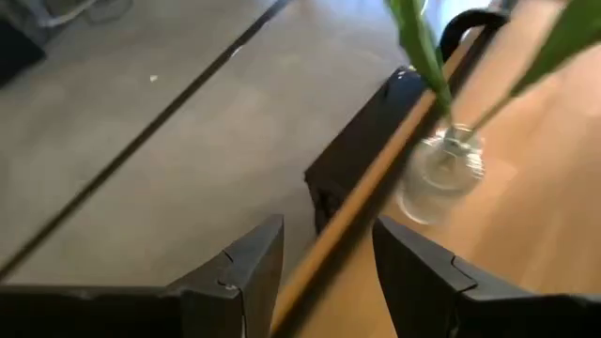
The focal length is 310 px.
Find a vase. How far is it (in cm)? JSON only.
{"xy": [443, 174], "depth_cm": 26.1}
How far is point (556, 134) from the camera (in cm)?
33.9
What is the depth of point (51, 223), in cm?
146.9
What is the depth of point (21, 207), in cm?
152.0
